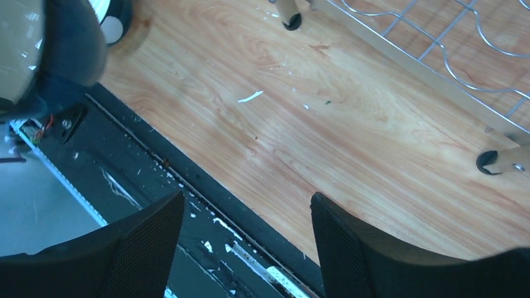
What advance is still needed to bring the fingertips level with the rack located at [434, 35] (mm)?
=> 212mm
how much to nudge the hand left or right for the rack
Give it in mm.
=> 189mm right
